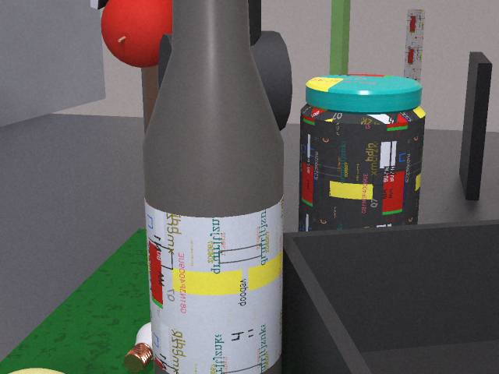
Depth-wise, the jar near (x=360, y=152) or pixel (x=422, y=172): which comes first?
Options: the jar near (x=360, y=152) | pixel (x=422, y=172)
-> the jar near (x=360, y=152)
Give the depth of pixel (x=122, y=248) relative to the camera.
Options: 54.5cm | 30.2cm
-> 54.5cm
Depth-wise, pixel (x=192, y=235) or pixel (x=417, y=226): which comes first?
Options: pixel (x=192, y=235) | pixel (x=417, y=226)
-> pixel (x=192, y=235)
